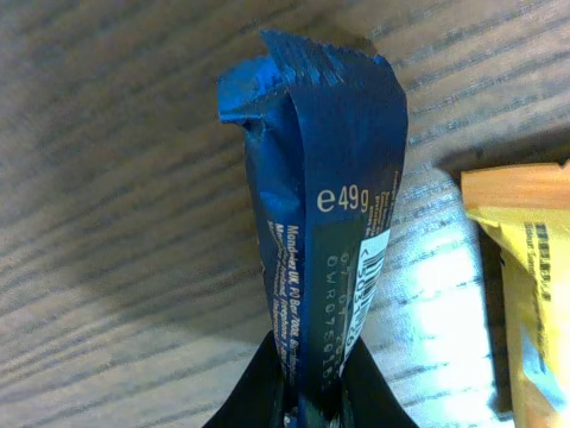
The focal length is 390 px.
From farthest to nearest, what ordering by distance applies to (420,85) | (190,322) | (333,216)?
(190,322) > (420,85) > (333,216)

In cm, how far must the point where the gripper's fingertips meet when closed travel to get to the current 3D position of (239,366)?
2.5

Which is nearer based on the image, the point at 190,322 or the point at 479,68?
the point at 479,68

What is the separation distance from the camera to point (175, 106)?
8.8 cm

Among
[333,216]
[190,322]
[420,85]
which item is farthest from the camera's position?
[190,322]

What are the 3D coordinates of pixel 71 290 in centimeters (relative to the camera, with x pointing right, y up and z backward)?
(-5.7, -2.1, -10.8)

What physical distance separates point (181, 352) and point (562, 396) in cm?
9.2

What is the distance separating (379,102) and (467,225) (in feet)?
0.140

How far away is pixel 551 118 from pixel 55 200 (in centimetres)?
11.7

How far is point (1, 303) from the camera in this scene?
4.41 inches

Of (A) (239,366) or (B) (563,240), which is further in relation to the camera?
(A) (239,366)

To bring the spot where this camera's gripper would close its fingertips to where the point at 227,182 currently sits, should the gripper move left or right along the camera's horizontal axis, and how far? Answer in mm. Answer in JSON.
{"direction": "left", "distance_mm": 19}

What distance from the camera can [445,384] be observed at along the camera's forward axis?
0.336 ft

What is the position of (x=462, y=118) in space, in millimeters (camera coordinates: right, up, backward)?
(38, 21, -81)

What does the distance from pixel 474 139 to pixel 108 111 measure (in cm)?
8.2

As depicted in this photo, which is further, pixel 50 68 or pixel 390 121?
pixel 50 68

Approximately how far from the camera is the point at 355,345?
8.3 cm

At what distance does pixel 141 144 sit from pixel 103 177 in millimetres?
13

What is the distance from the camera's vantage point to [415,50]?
78 millimetres

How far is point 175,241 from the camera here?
99mm

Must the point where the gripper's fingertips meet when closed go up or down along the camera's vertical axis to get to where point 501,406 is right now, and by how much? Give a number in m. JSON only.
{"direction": "down", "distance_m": 0.019}

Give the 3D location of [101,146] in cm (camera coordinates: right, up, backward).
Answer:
(-4.3, 1.6, -9.3)

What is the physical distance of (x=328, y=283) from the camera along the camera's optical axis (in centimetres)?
6.3

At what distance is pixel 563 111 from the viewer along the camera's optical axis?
0.254ft

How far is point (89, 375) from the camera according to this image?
0.117 meters

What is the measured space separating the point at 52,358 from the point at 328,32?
4.59 inches

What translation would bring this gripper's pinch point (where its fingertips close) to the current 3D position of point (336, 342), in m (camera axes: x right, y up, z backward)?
(0.004, 0.011, 0.027)
